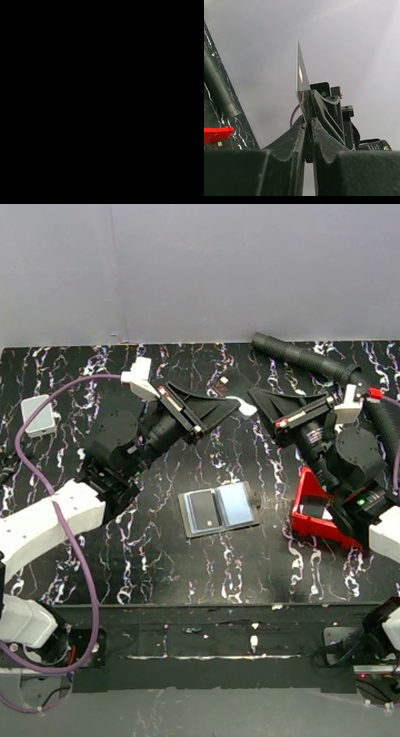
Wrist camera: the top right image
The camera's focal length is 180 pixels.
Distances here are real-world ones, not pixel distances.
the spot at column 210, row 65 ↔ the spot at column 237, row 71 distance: 17 cm
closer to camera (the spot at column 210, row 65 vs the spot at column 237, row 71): The spot at column 210, row 65
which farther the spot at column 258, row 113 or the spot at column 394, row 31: The spot at column 258, row 113
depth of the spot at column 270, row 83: 70 cm
